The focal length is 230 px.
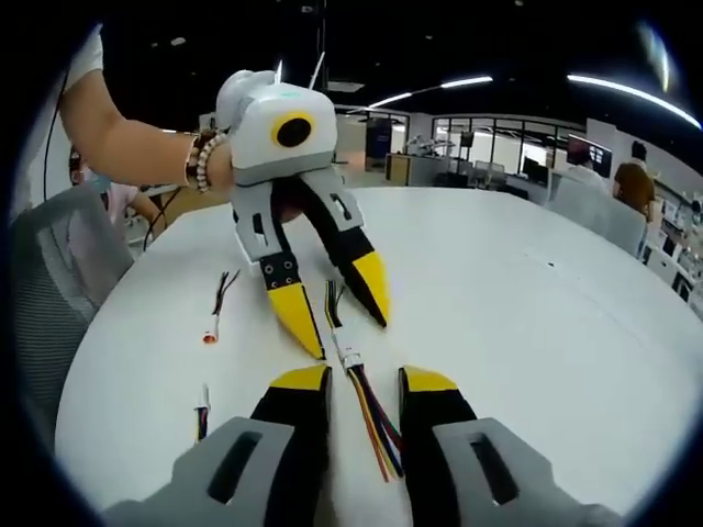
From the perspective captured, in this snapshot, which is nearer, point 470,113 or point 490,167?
point 490,167

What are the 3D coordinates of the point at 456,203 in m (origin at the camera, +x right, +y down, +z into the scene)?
(0.236, -0.156, 0.521)

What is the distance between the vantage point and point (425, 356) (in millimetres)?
136

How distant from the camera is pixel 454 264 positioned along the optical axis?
0.801 feet

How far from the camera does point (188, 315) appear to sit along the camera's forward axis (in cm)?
15.5

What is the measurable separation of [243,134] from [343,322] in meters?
0.145

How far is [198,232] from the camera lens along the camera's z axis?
0.328 m

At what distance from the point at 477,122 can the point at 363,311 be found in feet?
20.448

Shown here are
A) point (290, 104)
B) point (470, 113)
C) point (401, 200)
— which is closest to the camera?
point (290, 104)

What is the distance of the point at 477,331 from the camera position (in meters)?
0.153

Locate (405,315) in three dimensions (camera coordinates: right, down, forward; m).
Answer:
(0.034, 0.037, 0.170)

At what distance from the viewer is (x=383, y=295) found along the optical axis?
15.5cm

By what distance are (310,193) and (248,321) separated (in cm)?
10.7

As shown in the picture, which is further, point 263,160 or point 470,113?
point 470,113

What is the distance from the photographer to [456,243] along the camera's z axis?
29.6 centimetres

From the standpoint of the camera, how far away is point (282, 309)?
0.130 metres

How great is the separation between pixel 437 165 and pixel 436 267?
4.800 metres
